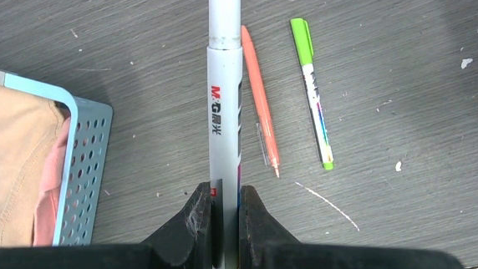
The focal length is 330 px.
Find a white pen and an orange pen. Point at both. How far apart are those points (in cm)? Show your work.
White pen: at (224, 49), depth ≈ 9.4 cm
Orange pen: at (265, 126), depth ≈ 30.9 cm
Gap in the image plane ≈ 3.8 cm
Depth gap = 30.9 - 9.4 = 21.5 cm
Straight-line distance = √(gap in the image plane² + depth gap²) = √(3.8² + 21.5²) = 21.8 cm
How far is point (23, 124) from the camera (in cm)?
27.6
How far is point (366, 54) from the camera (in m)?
0.29
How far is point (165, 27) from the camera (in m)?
0.32
